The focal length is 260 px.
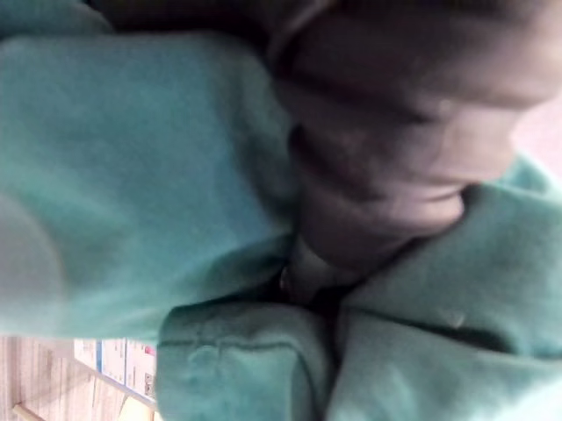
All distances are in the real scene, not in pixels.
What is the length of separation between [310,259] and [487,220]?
44 millimetres

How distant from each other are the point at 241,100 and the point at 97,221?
0.158ft

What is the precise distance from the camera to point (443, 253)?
65 mm

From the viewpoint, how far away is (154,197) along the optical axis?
0.068 m

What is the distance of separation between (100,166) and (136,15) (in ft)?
0.130

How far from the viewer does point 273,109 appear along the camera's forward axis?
68 millimetres

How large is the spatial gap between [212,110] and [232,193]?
0.022 metres

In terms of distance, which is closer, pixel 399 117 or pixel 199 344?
pixel 399 117

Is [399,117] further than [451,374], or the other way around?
[451,374]

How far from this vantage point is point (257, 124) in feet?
0.227

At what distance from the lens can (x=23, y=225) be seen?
66 millimetres

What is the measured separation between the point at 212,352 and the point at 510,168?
96mm

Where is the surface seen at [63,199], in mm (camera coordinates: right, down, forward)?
(-55, -5, 65)

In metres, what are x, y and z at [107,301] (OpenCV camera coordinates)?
(-0.053, 0.024, 0.078)

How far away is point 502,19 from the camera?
4.0 cm

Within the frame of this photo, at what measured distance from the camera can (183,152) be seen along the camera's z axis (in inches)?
2.70

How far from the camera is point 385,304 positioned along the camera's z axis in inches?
2.72

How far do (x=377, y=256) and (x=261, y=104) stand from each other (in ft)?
0.164

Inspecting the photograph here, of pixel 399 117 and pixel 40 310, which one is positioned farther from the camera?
pixel 40 310

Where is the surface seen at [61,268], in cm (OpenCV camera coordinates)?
(-6.3, 1.4, 7.4)

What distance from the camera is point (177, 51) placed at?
0.199ft
